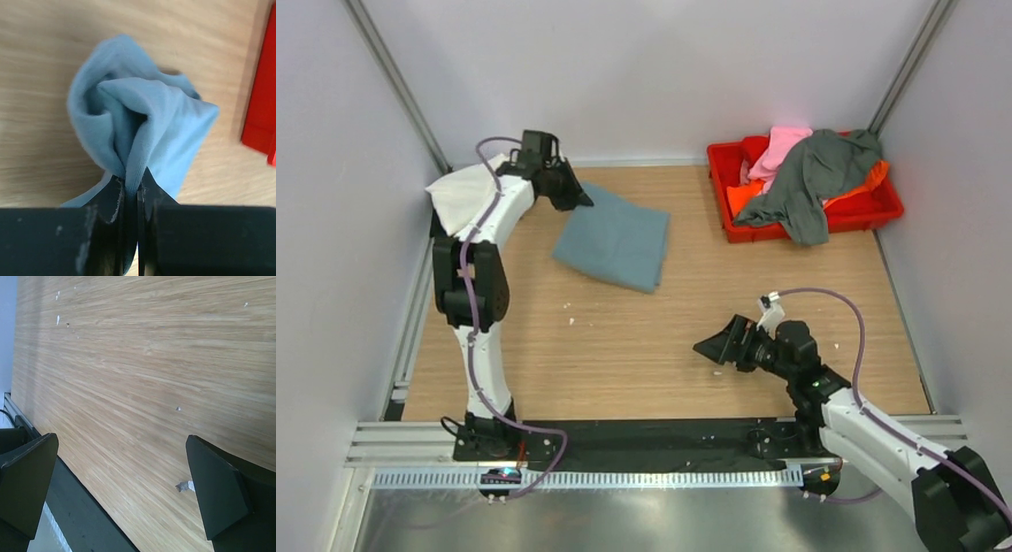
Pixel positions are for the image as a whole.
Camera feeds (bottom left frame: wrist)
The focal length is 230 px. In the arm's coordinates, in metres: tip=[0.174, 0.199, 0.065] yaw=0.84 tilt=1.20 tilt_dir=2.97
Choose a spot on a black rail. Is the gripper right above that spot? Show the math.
Black rail: pixel (83, 517)
Where the gripper would land: (176, 437)
Offset right in the image ≈ -0.159 m
Offset up in the image ≈ -0.118 m
Image right, in the arm's axes = (cos(yaw), sin(yaw)) = (cos(0.84), sin(0.84)) = (0.667, 0.745)
Image up, in the arm's axes = (-sin(yaw), cos(yaw)) = (-0.745, 0.667)
Move = offset right × image right + offset up × image up = -0.159 × (0.667, 0.745) + (-0.118) × (-0.745, 0.667) = (-0.018, -0.197) m
Target = tip + move = (0.174, 0.199) + (-0.018, -0.197) = (0.156, 0.002) m
Length of the move = √((-0.018)² + (-0.197)²) = 0.198 m
Lined up (within 0.02 m)? 0.198 ≥ 0.02, so no
